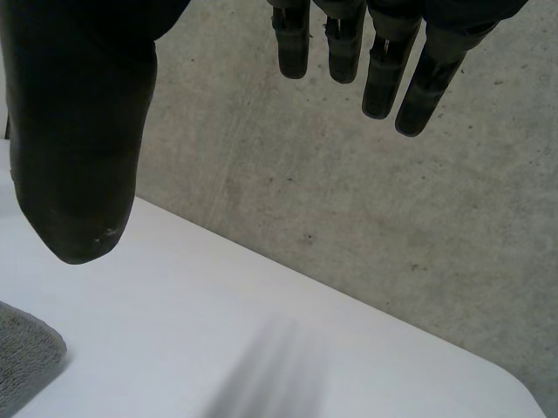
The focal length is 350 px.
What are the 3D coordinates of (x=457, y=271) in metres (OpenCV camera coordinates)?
(0.326, 0.117, 0.614)

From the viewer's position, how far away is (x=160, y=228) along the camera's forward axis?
65.4 cm

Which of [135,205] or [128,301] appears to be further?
[135,205]

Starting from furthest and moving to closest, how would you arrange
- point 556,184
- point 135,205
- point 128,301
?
point 135,205 > point 556,184 > point 128,301

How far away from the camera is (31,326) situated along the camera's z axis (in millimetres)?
307

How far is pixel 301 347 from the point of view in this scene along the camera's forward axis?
0.462 m

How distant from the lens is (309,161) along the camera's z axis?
65.8 centimetres

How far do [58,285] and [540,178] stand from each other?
71.7cm

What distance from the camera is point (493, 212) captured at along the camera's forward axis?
582 mm

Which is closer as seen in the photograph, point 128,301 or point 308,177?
point 128,301

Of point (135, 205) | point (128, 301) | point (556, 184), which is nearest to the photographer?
point (128, 301)

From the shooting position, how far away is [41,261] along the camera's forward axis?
1.407 feet

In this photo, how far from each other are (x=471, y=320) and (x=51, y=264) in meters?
0.681

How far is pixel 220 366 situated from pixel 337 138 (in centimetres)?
43.5

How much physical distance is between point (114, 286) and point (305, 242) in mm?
365

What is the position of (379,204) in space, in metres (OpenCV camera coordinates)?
(0.191, -0.004, 0.633)

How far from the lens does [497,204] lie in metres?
0.579

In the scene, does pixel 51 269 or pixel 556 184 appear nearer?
pixel 51 269

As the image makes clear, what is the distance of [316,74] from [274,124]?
0.120m

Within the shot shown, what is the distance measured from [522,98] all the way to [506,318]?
0.377m

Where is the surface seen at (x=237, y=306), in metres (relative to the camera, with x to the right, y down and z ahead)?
(-0.056, 0.145, 0.499)

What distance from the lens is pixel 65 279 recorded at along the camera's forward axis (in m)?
0.415

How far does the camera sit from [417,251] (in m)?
0.628
